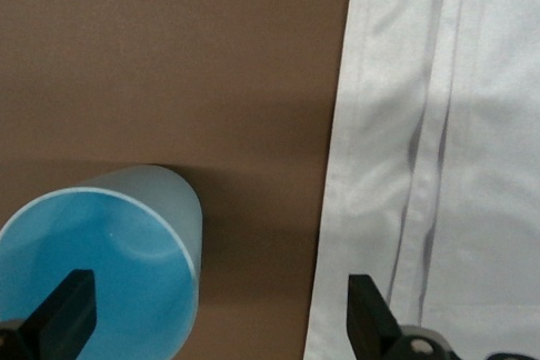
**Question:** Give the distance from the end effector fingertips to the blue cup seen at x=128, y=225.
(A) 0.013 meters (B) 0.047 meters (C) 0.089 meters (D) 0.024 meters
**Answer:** (C) 0.089 meters

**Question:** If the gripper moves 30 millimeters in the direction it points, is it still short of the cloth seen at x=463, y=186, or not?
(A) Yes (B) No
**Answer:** (A) Yes

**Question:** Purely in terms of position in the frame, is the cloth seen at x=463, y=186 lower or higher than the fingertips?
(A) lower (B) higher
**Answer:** (B) higher

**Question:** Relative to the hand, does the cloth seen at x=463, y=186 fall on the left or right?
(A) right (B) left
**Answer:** (A) right

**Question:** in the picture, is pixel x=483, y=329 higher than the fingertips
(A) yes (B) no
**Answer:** (B) no

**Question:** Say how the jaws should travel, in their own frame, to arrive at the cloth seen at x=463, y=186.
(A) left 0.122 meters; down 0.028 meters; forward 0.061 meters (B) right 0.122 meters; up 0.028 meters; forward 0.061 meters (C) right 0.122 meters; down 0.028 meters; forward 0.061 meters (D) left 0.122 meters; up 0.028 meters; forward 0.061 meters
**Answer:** (B) right 0.122 meters; up 0.028 meters; forward 0.061 meters

